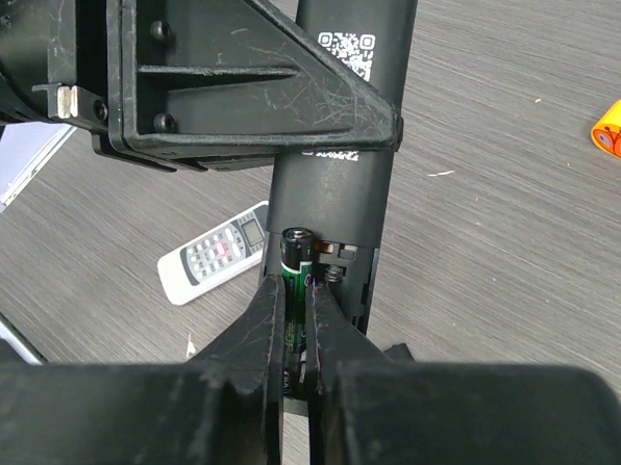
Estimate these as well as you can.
| which farther the point at <60, 268> vs the point at <435, 301> | the point at <60, 268> |
| measured depth of the point at <323, 117> | 13.9 cm |
| closest between the point at <16, 138> and the point at <229, 265> | the point at <229, 265> |
| dist the point at <190, 220> to the point at <60, 268> | 15.7 cm |
| distance from the point at <508, 42> to the point at <229, 265> | 37.7 cm |
| distance from camera to the point at <508, 42> | 48.3 cm |
| sensor-to-point at <190, 220> distance | 48.0 cm |
